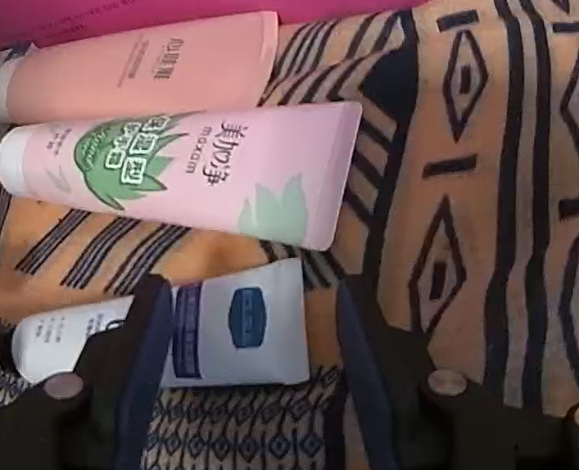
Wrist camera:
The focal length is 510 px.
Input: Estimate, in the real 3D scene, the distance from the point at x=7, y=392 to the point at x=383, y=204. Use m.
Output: 0.149 metres
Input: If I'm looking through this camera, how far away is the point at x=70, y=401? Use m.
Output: 0.075 metres
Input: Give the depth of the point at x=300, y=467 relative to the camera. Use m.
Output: 0.113 metres
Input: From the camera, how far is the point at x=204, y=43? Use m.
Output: 0.192 metres
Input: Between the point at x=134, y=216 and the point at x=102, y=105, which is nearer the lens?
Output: the point at x=134, y=216
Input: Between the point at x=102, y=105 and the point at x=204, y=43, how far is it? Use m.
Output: 0.051 metres
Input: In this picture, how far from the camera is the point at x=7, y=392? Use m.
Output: 0.161 metres
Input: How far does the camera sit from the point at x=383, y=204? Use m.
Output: 0.141 metres
